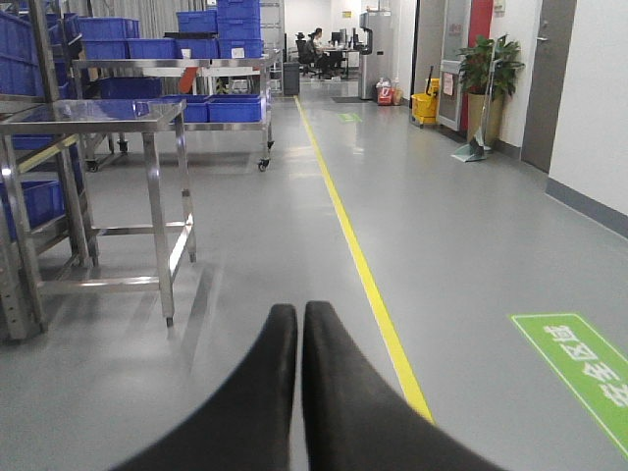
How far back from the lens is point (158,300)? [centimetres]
200.7 cm.
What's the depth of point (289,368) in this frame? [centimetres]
8.6 cm.
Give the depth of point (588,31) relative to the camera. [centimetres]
285.1 cm.
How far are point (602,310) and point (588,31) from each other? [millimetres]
1787 mm.
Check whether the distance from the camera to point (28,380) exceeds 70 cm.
Yes.
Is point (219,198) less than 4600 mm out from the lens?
Yes.
